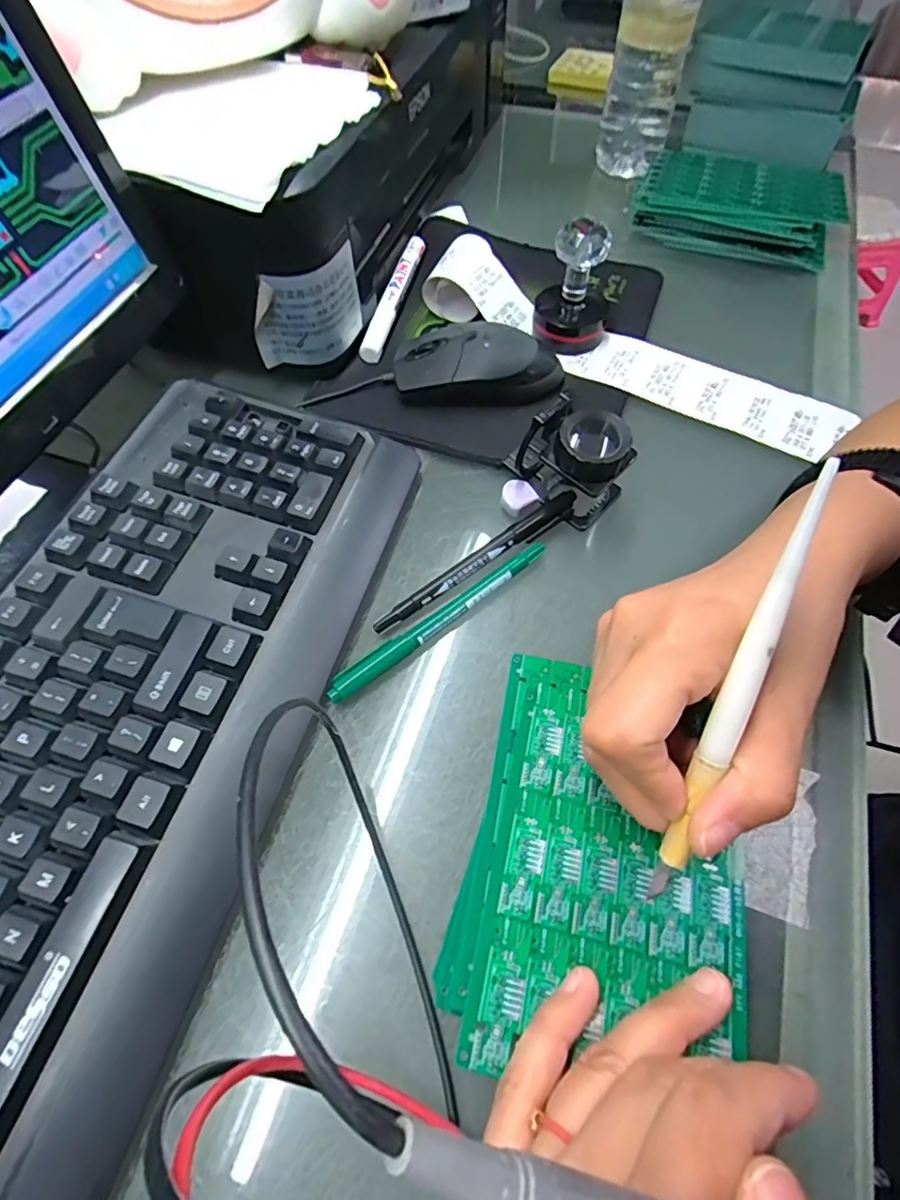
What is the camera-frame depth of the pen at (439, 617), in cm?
29.7
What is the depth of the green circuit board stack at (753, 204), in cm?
48.9
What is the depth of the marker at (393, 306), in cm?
43.6
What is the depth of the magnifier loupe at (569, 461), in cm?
32.0
